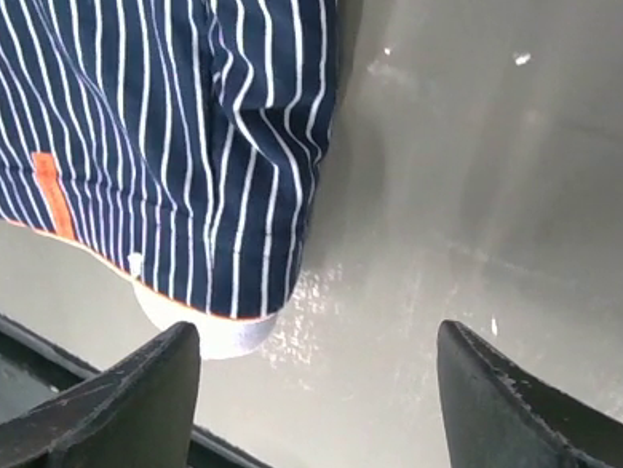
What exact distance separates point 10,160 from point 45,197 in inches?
0.67

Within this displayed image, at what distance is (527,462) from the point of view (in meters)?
0.08

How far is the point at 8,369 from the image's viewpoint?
13.98 inches

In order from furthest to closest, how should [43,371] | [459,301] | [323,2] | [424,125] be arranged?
[43,371] > [459,301] > [424,125] > [323,2]

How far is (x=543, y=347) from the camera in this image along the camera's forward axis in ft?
0.53

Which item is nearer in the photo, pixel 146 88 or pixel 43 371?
pixel 146 88

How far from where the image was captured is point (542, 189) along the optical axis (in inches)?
5.47

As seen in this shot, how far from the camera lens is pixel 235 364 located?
9.41 inches

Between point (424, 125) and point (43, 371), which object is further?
point (43, 371)

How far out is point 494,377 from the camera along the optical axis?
0.341 feet

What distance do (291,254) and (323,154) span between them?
0.03 metres

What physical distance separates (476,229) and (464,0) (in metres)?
0.05

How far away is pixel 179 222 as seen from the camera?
0.16 m

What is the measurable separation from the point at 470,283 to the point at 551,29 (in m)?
0.07

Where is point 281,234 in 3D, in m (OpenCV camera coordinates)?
(-0.007, 0.000, 0.156)

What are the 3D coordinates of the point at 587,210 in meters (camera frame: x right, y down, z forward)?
(0.061, -0.005, 0.136)

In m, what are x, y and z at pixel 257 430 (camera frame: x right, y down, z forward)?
(-0.022, 0.080, 0.255)

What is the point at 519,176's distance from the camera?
0.14 metres

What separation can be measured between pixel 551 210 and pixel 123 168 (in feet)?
0.36

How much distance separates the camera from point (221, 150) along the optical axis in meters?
0.15

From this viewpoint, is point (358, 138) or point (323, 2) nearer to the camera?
point (323, 2)

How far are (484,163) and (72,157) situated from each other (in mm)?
120

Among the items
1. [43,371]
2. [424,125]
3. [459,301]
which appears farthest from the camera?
[43,371]
